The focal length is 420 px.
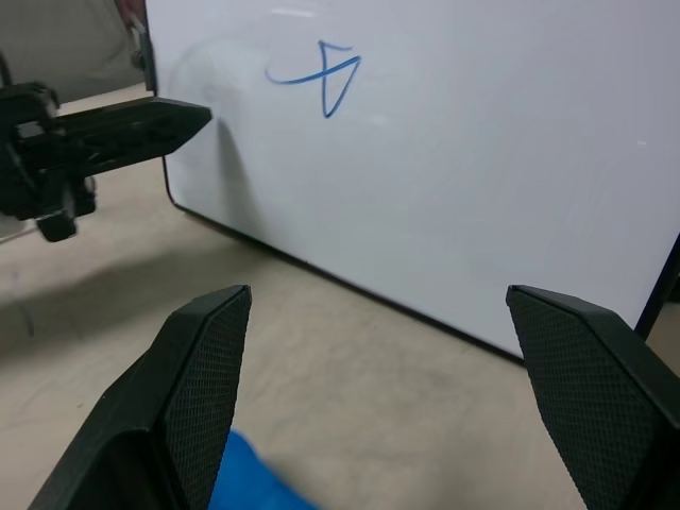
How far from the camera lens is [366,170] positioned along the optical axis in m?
0.21

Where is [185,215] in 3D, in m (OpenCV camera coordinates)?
(-0.117, -0.031, 0.328)

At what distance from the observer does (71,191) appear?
20.8cm

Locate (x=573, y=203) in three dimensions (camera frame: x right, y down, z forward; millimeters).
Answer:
(90, -19, 157)

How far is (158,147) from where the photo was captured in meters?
0.23

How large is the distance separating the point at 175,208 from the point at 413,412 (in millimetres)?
250

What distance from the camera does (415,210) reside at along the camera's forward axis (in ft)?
0.65

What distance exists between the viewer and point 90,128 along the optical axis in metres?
0.21

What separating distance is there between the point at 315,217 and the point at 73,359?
14.7 cm

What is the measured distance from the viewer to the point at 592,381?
0.07 metres

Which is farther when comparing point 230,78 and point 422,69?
point 230,78

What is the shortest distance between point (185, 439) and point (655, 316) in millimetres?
170

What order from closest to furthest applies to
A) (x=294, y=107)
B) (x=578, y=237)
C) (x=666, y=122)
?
(x=666, y=122) < (x=578, y=237) < (x=294, y=107)

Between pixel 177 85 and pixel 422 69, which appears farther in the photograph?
pixel 177 85

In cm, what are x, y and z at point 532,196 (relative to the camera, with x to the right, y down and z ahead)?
(7.9, -2.3, 16.5)

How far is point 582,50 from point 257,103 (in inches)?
6.33

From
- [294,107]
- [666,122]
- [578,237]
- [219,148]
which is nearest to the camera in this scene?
[666,122]

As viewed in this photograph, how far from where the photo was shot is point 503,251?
0.18 meters

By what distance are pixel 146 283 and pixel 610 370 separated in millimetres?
255

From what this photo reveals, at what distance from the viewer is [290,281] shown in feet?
0.83

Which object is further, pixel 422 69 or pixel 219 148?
pixel 219 148

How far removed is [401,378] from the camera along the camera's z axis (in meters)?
0.19

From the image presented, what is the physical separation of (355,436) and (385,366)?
38 millimetres
